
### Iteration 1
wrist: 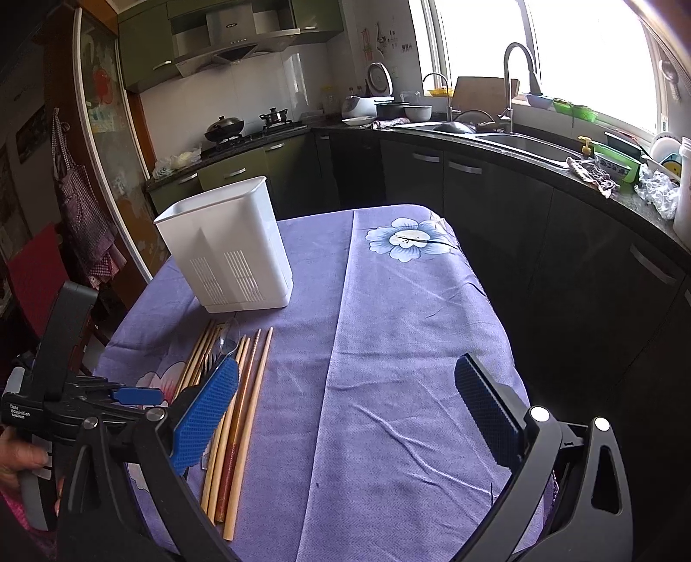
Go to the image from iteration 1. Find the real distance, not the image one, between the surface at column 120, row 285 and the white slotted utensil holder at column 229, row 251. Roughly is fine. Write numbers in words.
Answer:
one hundred forty-nine centimetres
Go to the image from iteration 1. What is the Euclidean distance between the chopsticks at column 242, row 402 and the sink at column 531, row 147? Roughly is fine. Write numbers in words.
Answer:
one hundred nineteen centimetres

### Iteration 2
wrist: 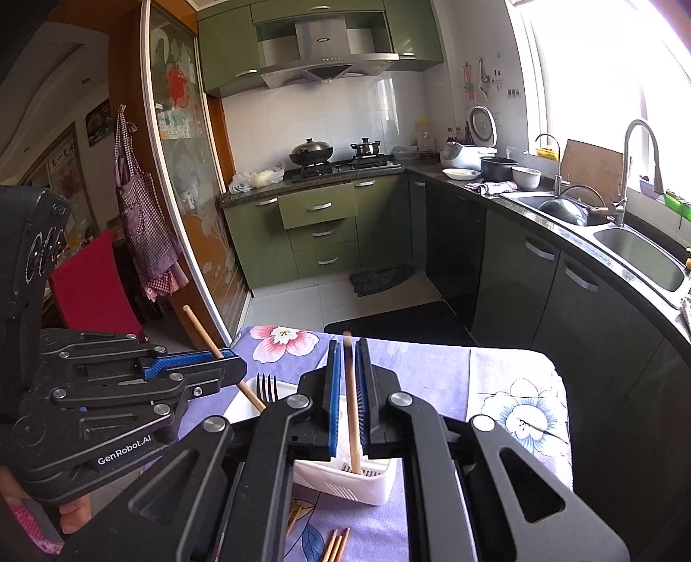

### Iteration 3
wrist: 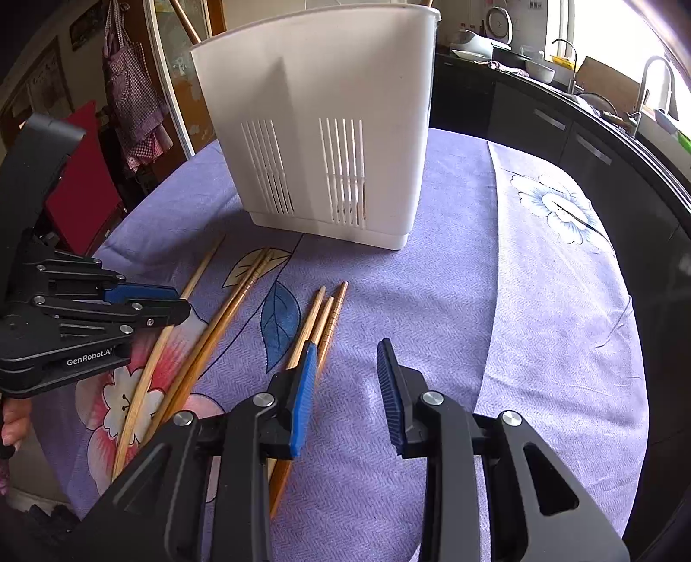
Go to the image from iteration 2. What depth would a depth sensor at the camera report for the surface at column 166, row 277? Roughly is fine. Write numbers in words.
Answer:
one hundred nineteen centimetres
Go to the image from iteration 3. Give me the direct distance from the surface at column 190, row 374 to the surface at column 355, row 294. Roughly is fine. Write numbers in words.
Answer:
twelve centimetres
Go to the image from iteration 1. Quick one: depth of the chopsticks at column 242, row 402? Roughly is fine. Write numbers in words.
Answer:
twenty-four centimetres
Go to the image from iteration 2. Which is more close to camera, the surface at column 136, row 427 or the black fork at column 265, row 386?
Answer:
the surface at column 136, row 427
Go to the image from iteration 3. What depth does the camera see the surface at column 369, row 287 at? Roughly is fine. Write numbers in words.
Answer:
seventeen centimetres
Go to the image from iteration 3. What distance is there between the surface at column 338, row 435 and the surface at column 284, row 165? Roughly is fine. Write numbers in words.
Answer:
sixteen centimetres
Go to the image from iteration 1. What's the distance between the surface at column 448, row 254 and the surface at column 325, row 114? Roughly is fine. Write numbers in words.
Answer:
two hundred twenty-eight centimetres
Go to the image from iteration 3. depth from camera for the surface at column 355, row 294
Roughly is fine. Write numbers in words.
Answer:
seventeen centimetres
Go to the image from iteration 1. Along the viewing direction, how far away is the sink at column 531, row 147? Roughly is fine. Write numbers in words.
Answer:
seventy-five centimetres
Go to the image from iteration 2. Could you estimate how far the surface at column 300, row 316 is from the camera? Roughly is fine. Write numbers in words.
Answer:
one hundred seventy-four centimetres
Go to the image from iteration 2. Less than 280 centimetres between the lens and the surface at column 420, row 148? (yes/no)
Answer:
yes
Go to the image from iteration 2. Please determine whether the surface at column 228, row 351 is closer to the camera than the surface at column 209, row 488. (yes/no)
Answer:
no
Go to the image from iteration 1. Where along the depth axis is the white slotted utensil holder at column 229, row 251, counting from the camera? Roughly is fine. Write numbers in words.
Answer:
twenty-eight centimetres
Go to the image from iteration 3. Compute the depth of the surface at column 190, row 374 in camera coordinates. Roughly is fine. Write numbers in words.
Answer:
fourteen centimetres
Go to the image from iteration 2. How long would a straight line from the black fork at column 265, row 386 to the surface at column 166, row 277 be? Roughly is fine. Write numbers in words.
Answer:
one hundred thirty-one centimetres
